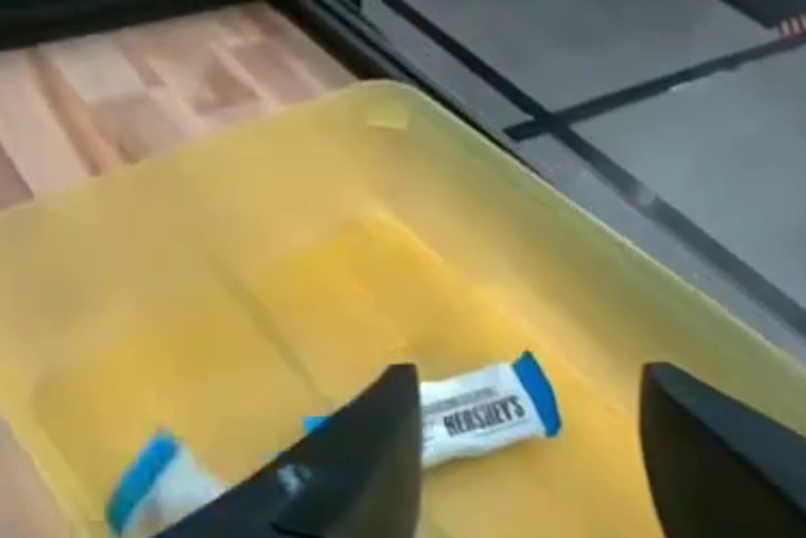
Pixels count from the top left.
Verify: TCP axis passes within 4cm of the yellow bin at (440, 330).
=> No.
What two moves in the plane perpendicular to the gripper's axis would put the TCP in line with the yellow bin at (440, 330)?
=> Left by 0.028m; down by 0.068m.
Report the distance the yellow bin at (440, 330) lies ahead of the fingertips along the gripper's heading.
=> ~0.172m.
